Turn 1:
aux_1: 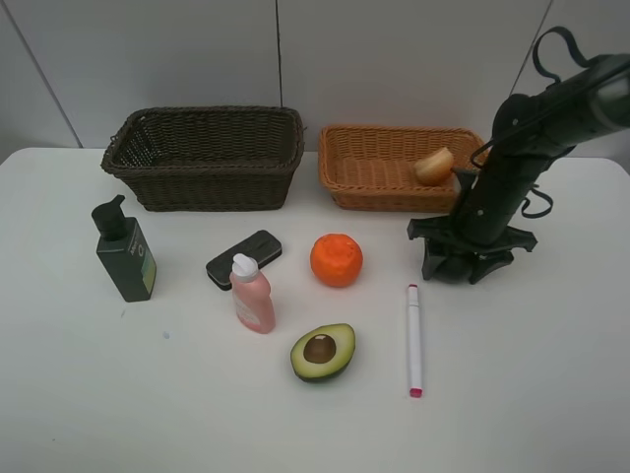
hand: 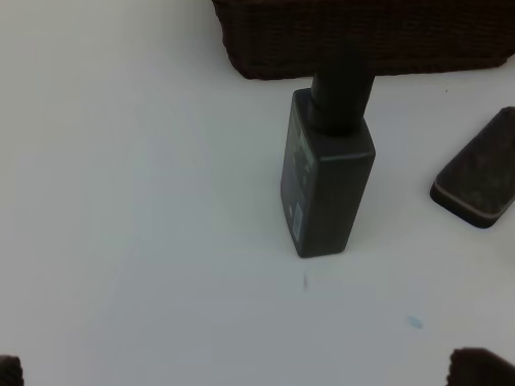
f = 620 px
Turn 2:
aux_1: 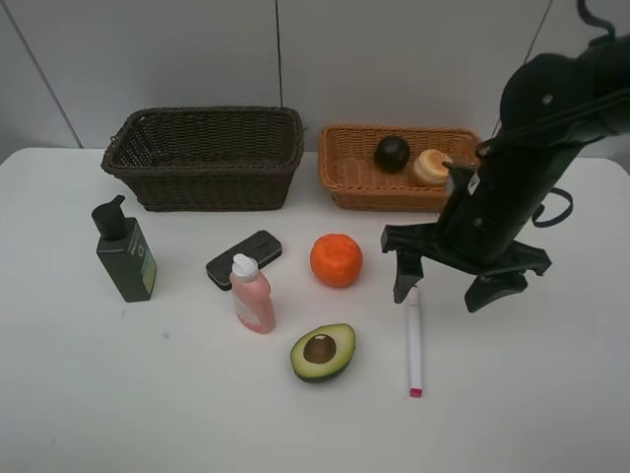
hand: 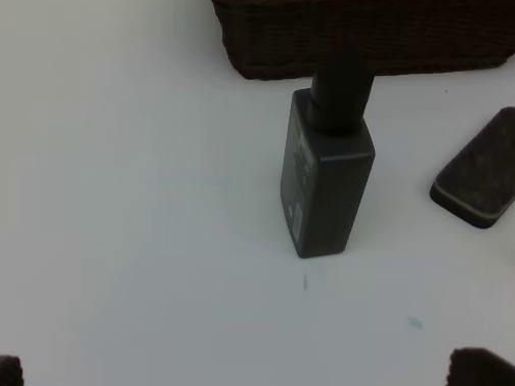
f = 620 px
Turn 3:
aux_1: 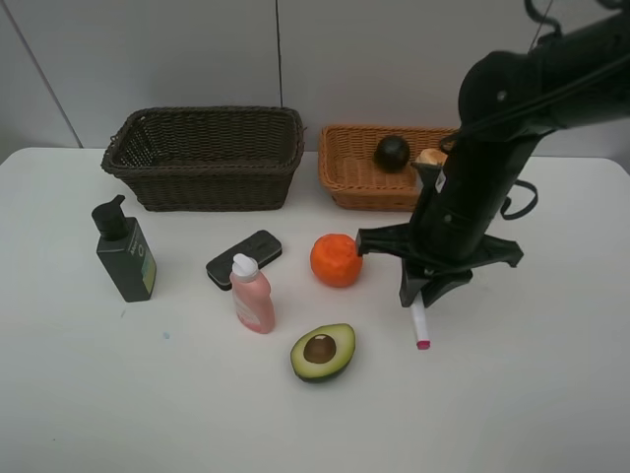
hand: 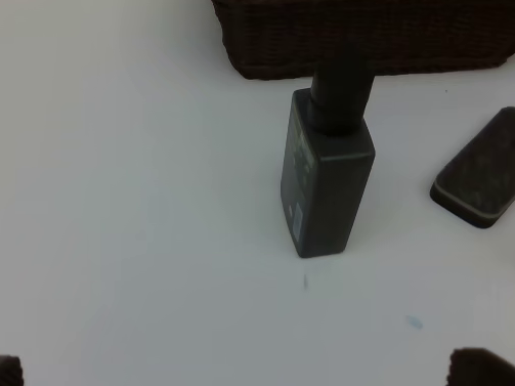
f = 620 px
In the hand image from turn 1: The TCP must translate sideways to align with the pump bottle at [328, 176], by 5.9 centimetres right.
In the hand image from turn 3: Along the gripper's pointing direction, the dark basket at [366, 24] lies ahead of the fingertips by 38.2 centimetres.
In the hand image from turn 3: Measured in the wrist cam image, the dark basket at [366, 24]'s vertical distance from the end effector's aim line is 2.9 centimetres up.
